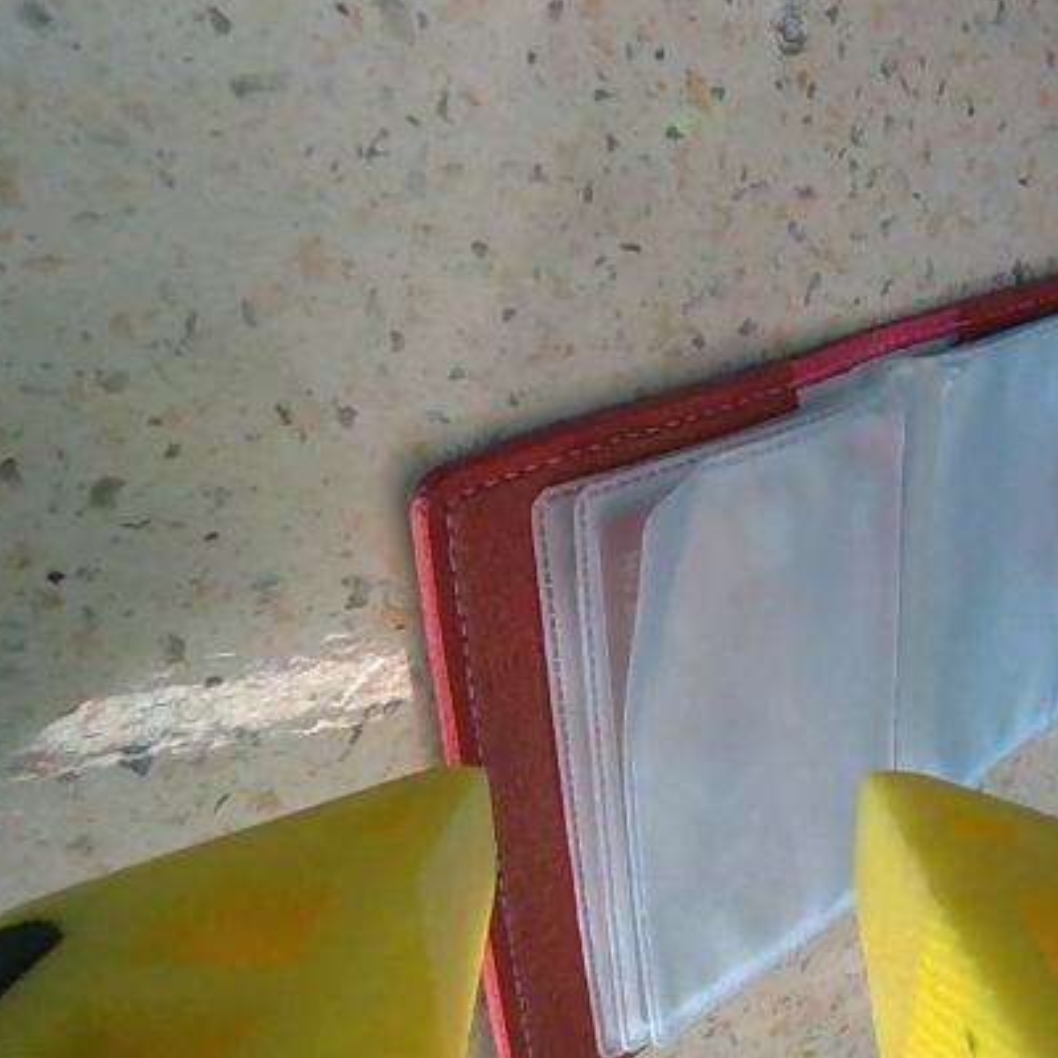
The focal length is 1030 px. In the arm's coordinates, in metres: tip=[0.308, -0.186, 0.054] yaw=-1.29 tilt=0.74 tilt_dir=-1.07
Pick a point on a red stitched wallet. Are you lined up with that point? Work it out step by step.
Red stitched wallet: pixel (990, 353)
Spot straight below the gripper: (451, 654)
Gap right in the picture ≈ 0.098 m
Gap up in the picture ≈ 0.022 m
Picture right, in the arm's axes = (cos(yaw), sin(yaw)) = (cos(-1.29), sin(-1.29)) = (0.277, -0.961)
Picture up, in the arm's axes = (-sin(yaw), cos(yaw)) = (0.961, 0.277)
Move = gap right × picture right + gap up × picture up = 0.098 × (0.277, -0.961) + 0.022 × (0.961, 0.277) = (0.048, -0.088) m
Goal = tip + move = (0.308, -0.186) + (0.048, -0.088) = (0.356, -0.274) m
Distance to move = √(0.048² + (-0.088)²) = 0.100 m
Lined up (within 0.02 m)? 0.100 ≥ 0.02, so no
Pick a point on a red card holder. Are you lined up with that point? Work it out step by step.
Red card holder: pixel (474, 503)
Spot straight below the gripper: (451, 654)
Gap right in the picture ≈ 0.004 m
Gap up in the picture ≈ 0.018 m
Picture right, in the arm's axes = (cos(yaw), sin(yaw)) = (cos(-1.29), sin(-1.29)) = (0.277, -0.961)
Picture up, in the arm's axes = (-sin(yaw), cos(yaw)) = (0.961, 0.277)
Move = gap right × picture right + gap up × picture up = 0.004 × (0.277, -0.961) + 0.018 × (0.961, 0.277) = (0.018, 0.001) m
Goal = tip + move = (0.308, -0.186) + (0.018, 0.001) = (0.326, -0.185) m
Distance to move = √(0.018² + 0.001²) = 0.018 m
Lined up (within 0.02 m)? 0.018 < 0.02, so yes
